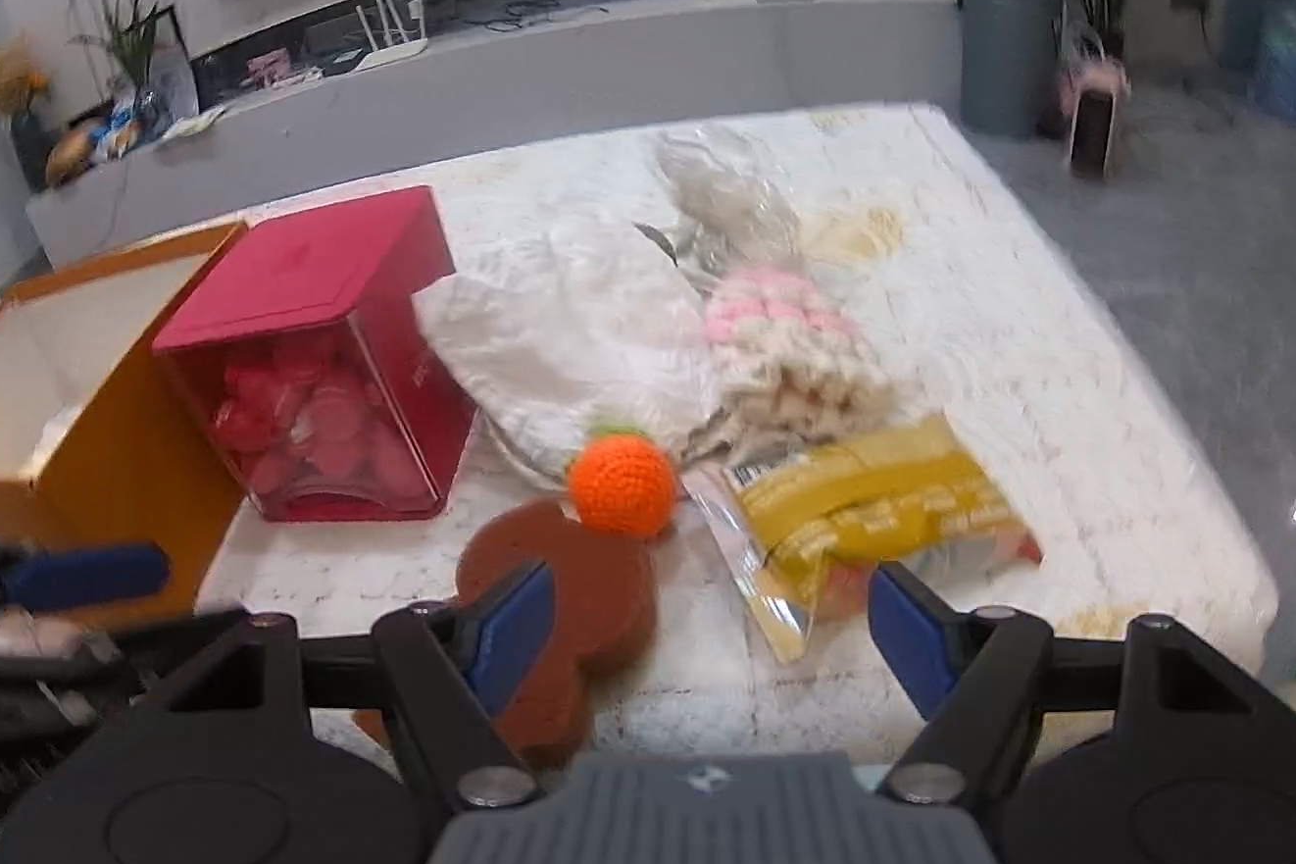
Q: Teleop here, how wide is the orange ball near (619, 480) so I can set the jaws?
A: Just about 41 mm.
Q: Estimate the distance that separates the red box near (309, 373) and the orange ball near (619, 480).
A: Roughly 137 mm.
